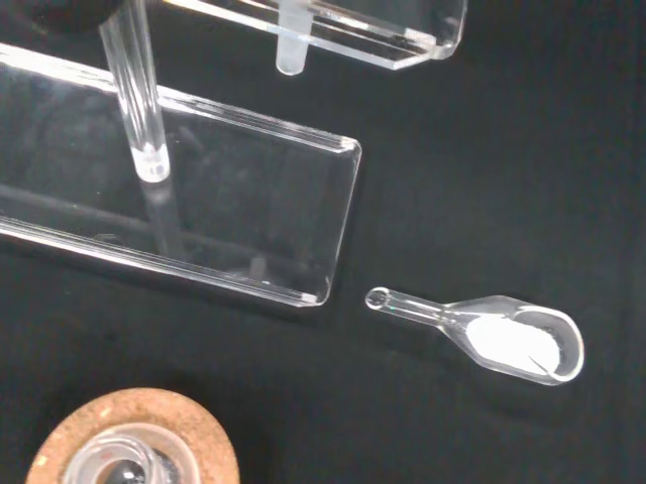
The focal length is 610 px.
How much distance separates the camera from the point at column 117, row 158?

31.0 centimetres

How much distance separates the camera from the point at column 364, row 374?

29.0 centimetres

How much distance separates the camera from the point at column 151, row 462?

19.1 centimetres

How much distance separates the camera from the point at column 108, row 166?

30.8 centimetres

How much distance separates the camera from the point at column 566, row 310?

32.0 centimetres

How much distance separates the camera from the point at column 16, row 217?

29.1 centimetres

